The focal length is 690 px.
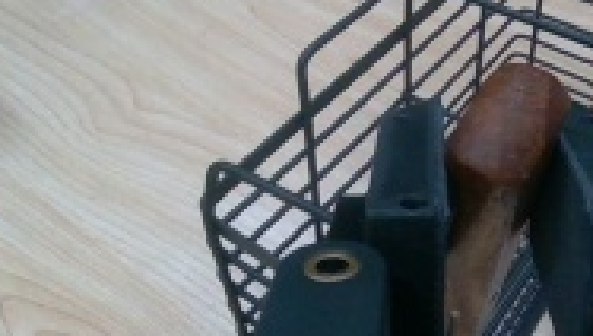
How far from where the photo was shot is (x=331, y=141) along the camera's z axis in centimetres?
38.6

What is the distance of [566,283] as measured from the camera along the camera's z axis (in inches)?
3.15

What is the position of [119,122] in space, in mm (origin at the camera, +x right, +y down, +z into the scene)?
(-97, -27, 412)

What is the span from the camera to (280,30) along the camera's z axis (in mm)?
459

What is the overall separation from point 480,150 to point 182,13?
41.6 cm

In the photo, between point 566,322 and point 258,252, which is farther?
point 258,252

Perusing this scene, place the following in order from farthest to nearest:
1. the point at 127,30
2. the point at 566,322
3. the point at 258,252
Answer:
1. the point at 127,30
2. the point at 258,252
3. the point at 566,322

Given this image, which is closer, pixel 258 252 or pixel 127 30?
pixel 258 252

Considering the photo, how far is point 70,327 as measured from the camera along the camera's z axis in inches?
12.83

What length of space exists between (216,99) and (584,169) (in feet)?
1.15

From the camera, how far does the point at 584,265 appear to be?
0.07 meters

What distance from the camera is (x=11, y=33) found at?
483 mm

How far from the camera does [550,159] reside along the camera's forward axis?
0.09 meters

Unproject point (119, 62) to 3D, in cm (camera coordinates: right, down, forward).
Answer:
(-10.8, -6.7, 45.2)

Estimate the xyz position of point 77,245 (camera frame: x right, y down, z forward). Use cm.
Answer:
(-10.2, 3.7, 35.6)

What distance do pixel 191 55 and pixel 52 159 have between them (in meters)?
0.10

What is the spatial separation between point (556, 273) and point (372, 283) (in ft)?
0.10

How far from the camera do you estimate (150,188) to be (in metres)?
0.38

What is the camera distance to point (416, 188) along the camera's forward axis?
0.08 metres

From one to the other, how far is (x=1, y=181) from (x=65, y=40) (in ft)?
0.40

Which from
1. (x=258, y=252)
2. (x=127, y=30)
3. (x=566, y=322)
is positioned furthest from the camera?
(x=127, y=30)

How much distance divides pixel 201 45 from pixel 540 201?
1.254ft
